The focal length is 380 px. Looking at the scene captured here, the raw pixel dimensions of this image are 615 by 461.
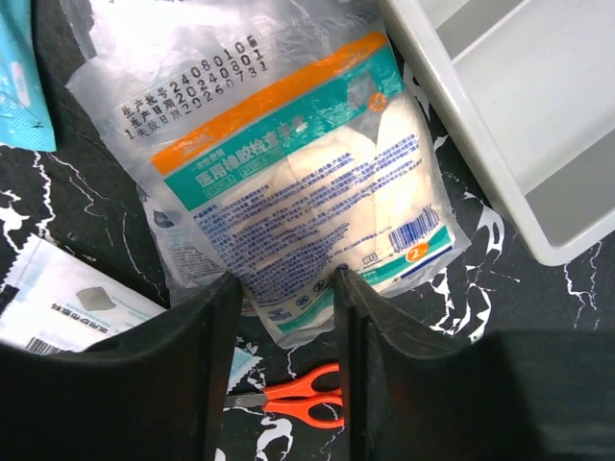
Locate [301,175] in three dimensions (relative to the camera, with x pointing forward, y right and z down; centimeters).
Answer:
(11.8, -0.2, -1.8)

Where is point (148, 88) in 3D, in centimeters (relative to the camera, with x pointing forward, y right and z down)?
(10.2, -4.3, -3.9)

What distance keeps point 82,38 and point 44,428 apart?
11.4 cm

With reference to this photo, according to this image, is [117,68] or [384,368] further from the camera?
[117,68]

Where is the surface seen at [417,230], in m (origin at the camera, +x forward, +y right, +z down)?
(0.140, 0.041, -0.001)

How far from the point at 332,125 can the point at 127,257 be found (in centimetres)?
9.3

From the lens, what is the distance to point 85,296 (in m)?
0.146

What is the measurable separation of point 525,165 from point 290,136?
10.3cm

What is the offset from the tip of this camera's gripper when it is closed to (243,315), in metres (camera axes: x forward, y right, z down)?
(0.014, -0.020, 0.018)

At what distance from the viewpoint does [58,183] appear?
0.424 ft

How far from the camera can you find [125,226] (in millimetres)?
140

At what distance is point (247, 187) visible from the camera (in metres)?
0.118

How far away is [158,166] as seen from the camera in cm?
11.2

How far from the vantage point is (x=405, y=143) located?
0.401ft

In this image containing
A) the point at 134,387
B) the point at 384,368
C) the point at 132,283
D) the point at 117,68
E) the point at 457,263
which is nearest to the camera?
the point at 134,387

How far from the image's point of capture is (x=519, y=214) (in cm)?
12.5

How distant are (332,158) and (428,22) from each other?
44 millimetres

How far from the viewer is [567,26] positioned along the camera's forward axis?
0.433ft

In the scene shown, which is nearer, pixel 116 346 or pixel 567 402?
pixel 567 402

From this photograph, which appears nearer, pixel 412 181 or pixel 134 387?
pixel 134 387

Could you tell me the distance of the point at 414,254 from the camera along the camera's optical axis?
0.473 ft

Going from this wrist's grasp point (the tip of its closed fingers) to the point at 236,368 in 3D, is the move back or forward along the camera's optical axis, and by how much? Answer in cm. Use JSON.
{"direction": "forward", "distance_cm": 2.4}

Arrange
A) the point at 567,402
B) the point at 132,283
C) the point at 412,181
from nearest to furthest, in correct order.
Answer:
1. the point at 567,402
2. the point at 412,181
3. the point at 132,283

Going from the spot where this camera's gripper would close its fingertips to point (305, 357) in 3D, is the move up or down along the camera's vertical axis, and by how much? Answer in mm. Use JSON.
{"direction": "down", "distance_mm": 43}

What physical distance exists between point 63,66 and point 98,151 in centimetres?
2.7

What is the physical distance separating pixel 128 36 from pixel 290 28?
4.4 cm

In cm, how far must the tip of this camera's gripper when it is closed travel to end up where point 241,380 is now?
6.7
